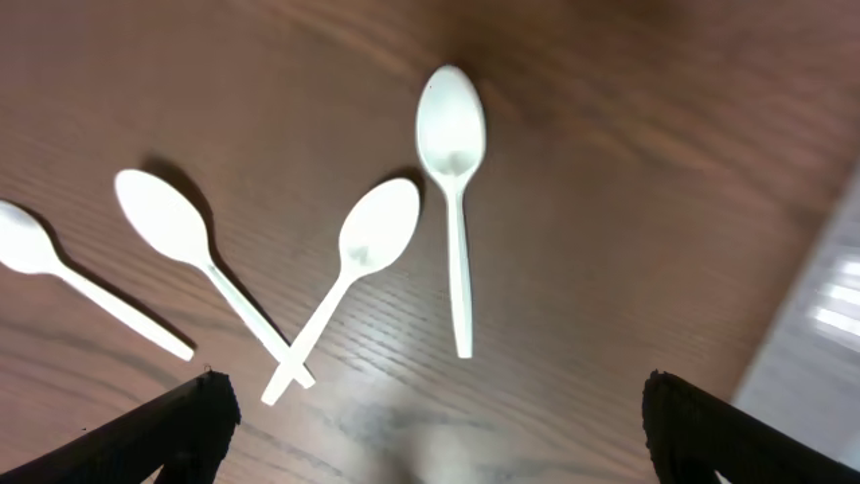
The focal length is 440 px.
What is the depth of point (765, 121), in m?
0.241
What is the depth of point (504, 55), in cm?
24.5
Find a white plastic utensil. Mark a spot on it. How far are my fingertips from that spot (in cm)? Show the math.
Where the fingertips would meet: at (428, 397), depth ≈ 9.5 cm
White plastic utensil: at (449, 120), depth ≈ 24.2 cm
Forward = object depth − fingertip depth = 24.2 − 9.5 = 14.7 cm
Right of the fingertips ≈ 1.0 cm
Down from the fingertips ≈ -10.1 cm
Distance = √(forward² + right² + down²) = √(14.7² + 1.0² + (-10.1)²) = 17.9 cm
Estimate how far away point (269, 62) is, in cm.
25.3
